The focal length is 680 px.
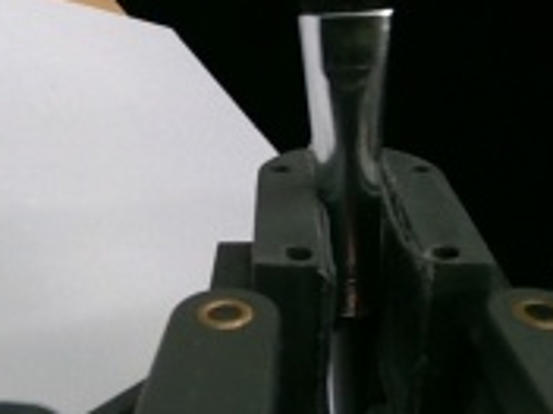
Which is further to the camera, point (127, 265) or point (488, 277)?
point (127, 265)

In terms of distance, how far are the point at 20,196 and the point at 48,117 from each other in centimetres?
7.3

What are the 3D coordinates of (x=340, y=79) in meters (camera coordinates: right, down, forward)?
(0.008, -0.016, 0.083)

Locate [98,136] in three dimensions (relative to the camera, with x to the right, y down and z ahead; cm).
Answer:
(-9.8, -3.9, 37.2)

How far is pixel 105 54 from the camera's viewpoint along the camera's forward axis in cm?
45.3

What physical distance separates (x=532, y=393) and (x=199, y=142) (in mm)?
395

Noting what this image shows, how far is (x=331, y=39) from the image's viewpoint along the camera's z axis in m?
0.081

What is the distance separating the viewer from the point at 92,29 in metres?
0.470

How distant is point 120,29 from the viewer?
502mm

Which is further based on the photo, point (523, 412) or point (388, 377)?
point (388, 377)

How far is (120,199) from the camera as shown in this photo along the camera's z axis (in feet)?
1.123

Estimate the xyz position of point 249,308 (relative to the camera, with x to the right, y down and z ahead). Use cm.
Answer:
(-0.3, 1.1, 7.3)

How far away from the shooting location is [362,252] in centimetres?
9.1

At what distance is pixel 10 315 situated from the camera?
0.246 m

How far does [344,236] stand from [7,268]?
20.5cm

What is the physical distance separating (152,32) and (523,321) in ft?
1.668

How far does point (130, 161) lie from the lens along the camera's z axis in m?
0.375

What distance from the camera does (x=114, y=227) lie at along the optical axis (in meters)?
0.323

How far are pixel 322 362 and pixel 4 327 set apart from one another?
19.0 centimetres

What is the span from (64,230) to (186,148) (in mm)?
143

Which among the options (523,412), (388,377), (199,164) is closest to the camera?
(523,412)

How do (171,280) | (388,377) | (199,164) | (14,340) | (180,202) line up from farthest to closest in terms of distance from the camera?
(199,164), (180,202), (171,280), (14,340), (388,377)

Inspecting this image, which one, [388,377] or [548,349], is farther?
[388,377]
